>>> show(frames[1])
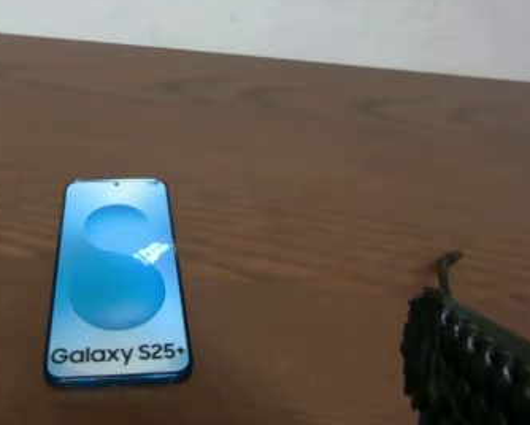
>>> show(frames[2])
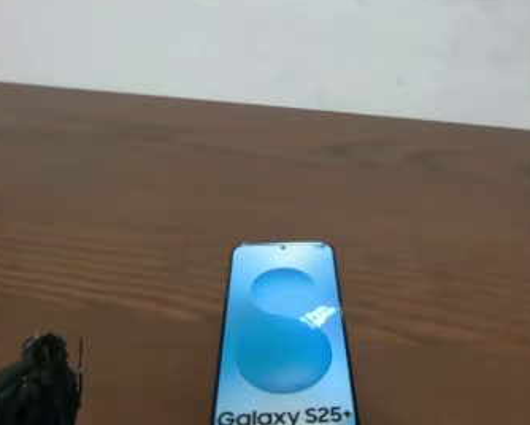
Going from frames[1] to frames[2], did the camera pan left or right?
left

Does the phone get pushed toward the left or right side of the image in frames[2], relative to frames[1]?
right

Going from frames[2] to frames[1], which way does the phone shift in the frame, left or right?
left

